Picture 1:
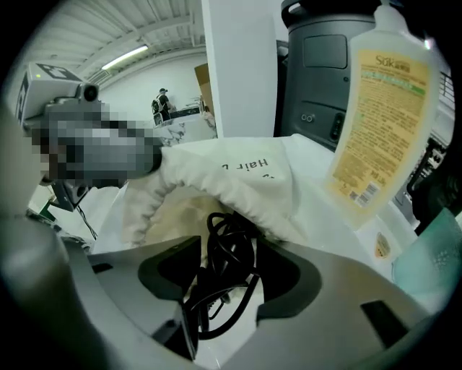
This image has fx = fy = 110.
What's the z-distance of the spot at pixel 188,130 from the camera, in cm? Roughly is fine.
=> approx. 63 cm
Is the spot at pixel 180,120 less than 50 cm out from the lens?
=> no
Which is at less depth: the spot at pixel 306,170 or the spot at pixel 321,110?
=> the spot at pixel 306,170
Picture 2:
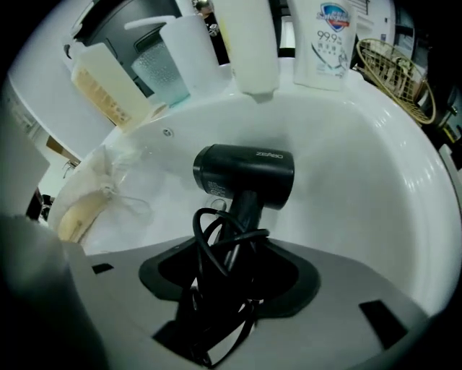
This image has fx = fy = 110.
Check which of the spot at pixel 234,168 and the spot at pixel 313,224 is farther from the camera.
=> the spot at pixel 313,224
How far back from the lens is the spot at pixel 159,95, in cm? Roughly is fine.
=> approx. 13 cm
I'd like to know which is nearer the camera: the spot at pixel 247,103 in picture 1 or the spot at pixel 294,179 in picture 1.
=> the spot at pixel 294,179 in picture 1
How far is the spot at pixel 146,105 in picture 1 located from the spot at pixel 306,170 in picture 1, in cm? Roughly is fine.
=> approx. 408 cm
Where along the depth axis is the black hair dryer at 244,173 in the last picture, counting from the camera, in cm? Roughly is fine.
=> approx. 11 cm
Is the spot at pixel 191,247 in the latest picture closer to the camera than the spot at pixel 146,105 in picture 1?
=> yes
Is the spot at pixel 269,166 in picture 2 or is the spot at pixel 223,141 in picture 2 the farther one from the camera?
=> the spot at pixel 223,141 in picture 2
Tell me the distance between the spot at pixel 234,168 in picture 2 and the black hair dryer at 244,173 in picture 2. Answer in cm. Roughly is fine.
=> approx. 1 cm
